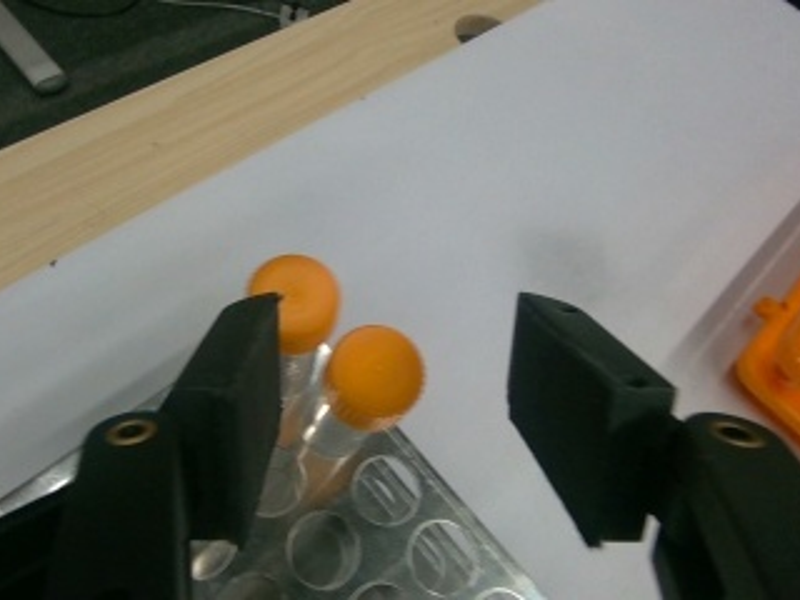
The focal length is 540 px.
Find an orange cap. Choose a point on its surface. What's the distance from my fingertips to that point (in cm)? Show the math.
Where the fingertips would meet: at (396, 331), depth ≈ 11.2 cm
Orange cap: at (293, 278), depth ≈ 12.2 cm
Forward = object depth - fingertip depth = 12.2 - 11.2 = 1.0 cm
Right of the fingertips ≈ -2.2 cm
Down from the fingertips ≈ -1.1 cm
Distance = sqrt(forward^2 + right^2 + down^2) = sqrt(1.0^2 + (-2.2)^2 + (-1.1)^2) = 2.7 cm
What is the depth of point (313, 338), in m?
0.120
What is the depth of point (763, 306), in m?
0.283
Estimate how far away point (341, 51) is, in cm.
38.4
